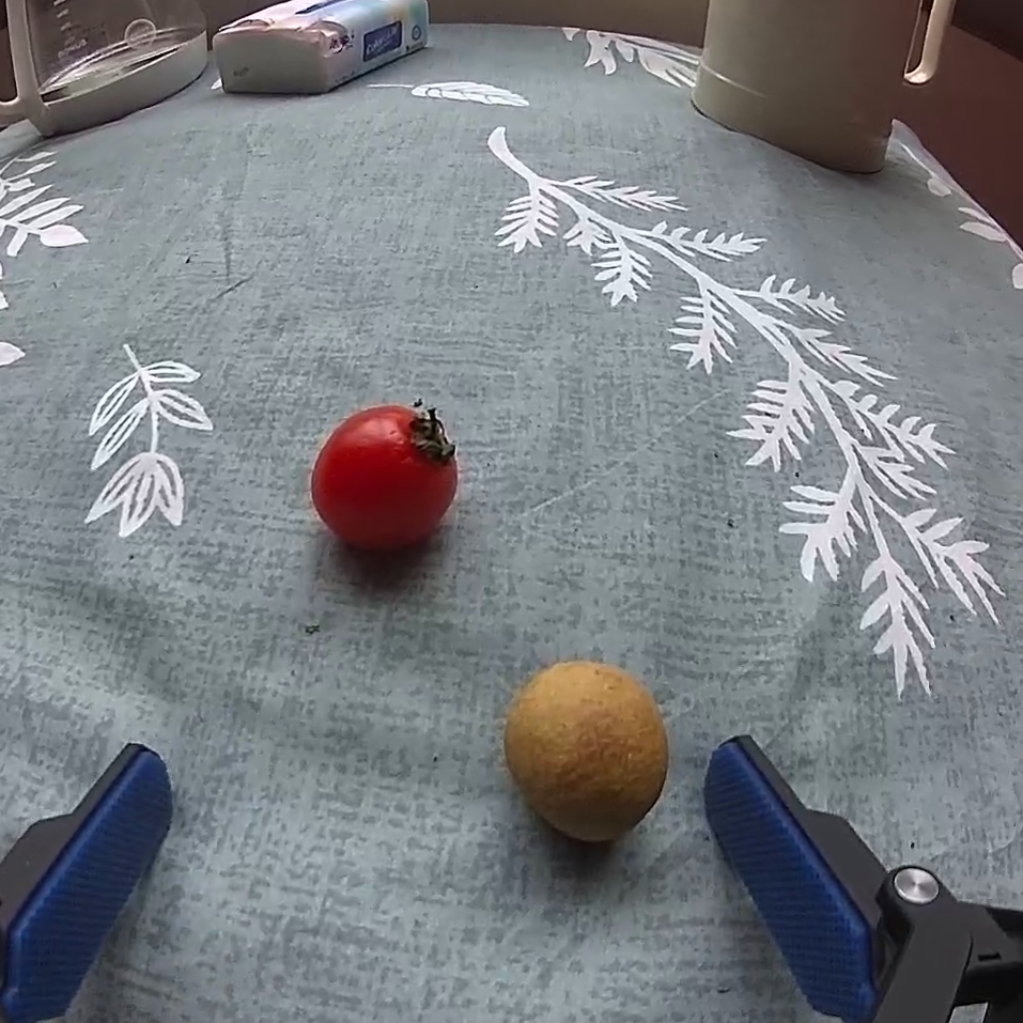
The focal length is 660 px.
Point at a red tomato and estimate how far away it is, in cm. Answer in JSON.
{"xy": [387, 466], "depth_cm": 12.2}
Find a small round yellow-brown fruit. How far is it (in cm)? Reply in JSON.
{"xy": [583, 731], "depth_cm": 9.1}
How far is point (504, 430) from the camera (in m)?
0.152
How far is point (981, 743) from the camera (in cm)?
10.0
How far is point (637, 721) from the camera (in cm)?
9.4
